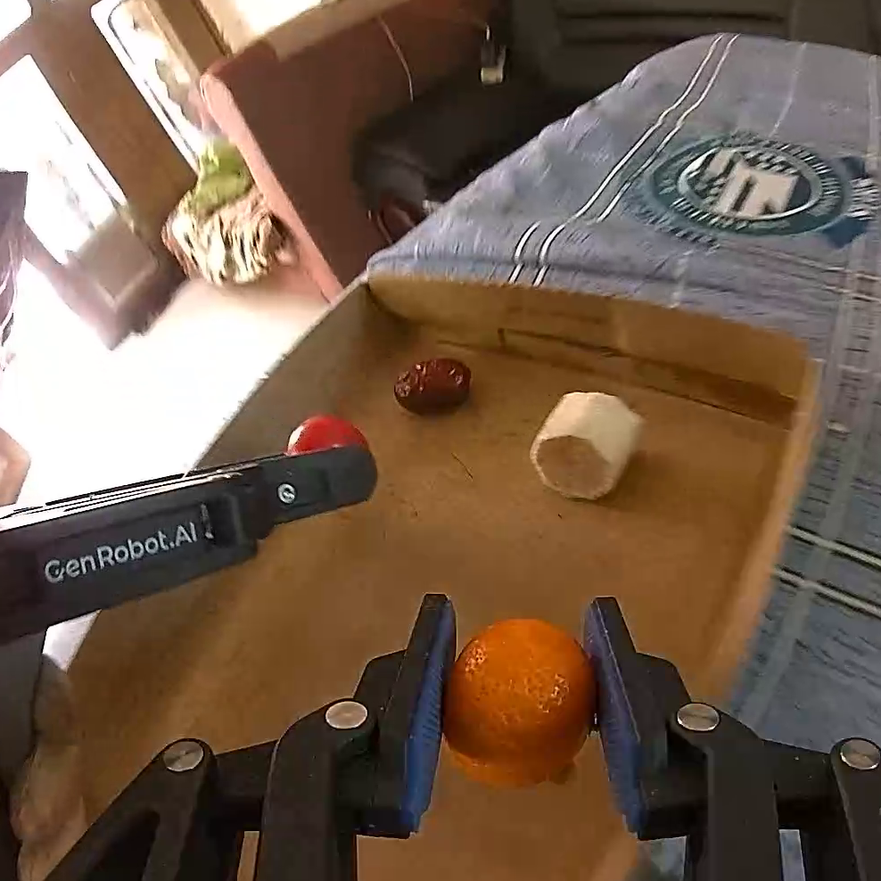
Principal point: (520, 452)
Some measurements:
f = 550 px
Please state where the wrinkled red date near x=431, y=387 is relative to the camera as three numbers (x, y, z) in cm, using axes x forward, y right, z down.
[22.5, -3.4, -3.4]
